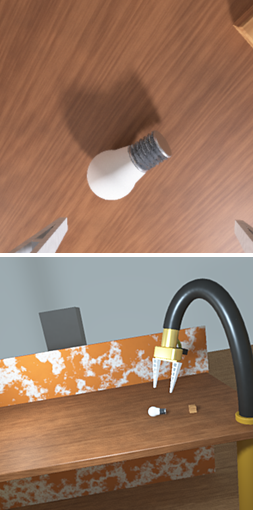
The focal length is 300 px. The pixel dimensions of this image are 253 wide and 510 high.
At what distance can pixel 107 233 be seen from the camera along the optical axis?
1.019 ft

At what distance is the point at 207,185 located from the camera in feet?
0.889

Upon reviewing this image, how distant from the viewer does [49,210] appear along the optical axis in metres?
0.310

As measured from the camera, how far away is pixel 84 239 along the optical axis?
1.044 feet

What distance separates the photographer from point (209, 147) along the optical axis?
25.7 cm

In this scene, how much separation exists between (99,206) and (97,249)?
2.17 inches

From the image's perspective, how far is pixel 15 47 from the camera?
0.251 m

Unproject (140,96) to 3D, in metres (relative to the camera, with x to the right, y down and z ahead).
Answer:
(0.012, -0.024, 0.249)

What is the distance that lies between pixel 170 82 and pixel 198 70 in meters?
0.023

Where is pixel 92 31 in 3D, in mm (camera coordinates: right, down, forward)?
(-26, -73, 236)

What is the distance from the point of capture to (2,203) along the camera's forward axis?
0.316m

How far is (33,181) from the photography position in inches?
11.77

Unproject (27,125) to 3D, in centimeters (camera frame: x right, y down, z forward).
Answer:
(-8.8, -0.1, 27.6)

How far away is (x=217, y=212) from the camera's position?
280 mm
